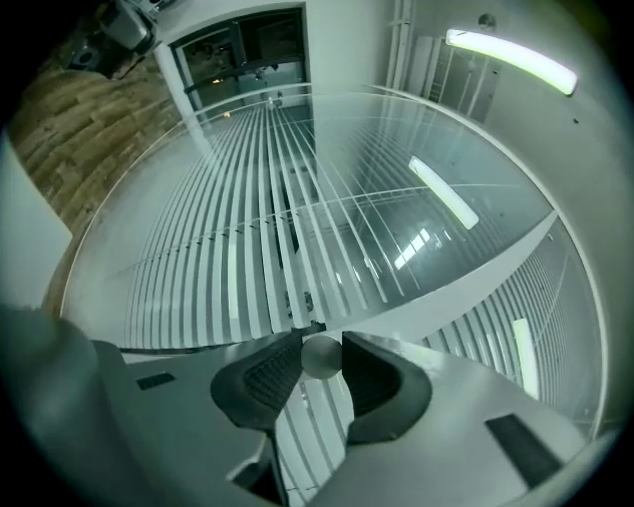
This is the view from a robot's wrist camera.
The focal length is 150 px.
### Depth of the point at (248,269) from the viewer? Answer in inches. No need to be exact.
7 in

### What's the range from the camera to the small round silver knob near (322,355)? Answer in inches. No need to be exact.
4 in

### As seen in the photo, which lies farther from the camera: the point at (196,312) or the point at (407,198)?
the point at (407,198)

### Report the depth value at the point at (268,285). Answer in inches. No need to be exact.
6 in

### Of the point at (396,212) and the point at (266,158), which is a longer way from the camera?
the point at (266,158)

### Along the viewing direction, how far away is the point at (258,242)? Answer in inches. No need to be exact.
8 in

